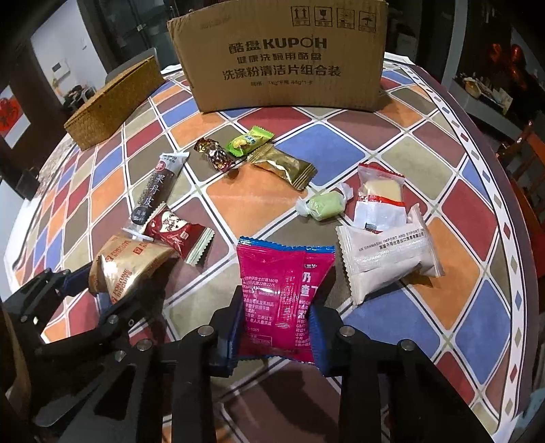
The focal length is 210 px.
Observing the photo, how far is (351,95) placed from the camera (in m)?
0.191

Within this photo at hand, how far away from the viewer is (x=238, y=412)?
0.096 metres

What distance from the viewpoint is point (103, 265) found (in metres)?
0.113

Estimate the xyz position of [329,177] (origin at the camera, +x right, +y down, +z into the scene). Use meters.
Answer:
(0.045, -0.047, 0.166)

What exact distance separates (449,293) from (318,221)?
117 mm

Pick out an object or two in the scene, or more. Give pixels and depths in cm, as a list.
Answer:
- gold packet [283,165]: 16.5 cm
- pale green sweet [322,206]: 14.4 cm
- pink snack packet [279,293]: 9.7 cm
- green candy [251,140]: 18.0 cm
- large cardboard box [286,58]: 16.1 cm

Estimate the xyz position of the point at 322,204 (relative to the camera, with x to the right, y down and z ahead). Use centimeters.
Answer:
(3.3, -2.1, 14.4)

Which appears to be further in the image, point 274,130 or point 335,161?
point 274,130

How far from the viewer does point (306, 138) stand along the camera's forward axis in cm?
19.2

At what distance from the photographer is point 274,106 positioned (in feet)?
0.750

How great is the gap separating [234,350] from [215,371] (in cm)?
1.2

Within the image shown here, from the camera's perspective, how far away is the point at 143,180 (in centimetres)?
20.0

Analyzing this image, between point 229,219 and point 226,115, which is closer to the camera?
point 229,219

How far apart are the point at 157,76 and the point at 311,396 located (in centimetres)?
64.8

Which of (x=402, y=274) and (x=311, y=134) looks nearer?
(x=402, y=274)

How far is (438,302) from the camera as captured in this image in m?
0.109

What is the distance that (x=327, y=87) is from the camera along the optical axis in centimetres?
18.8

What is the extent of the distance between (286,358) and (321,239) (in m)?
0.082
